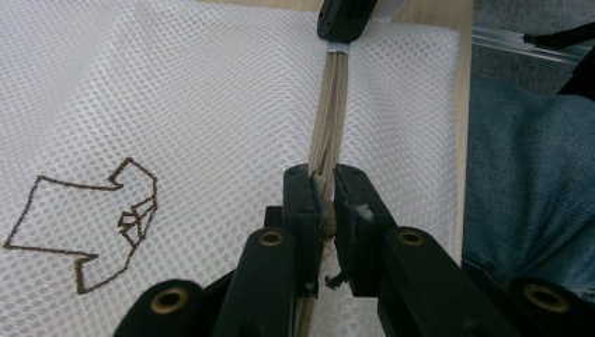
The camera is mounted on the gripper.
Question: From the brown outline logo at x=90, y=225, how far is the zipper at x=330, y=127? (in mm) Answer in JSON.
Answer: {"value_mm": 126}

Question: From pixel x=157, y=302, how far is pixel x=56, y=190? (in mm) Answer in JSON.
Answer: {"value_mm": 129}

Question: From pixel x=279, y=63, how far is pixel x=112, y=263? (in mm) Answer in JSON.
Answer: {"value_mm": 136}

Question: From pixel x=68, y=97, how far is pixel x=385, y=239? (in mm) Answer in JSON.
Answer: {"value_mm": 187}

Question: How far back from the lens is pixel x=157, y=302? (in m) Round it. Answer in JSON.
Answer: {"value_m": 0.06}

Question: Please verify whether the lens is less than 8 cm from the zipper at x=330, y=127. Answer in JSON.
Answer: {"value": false}

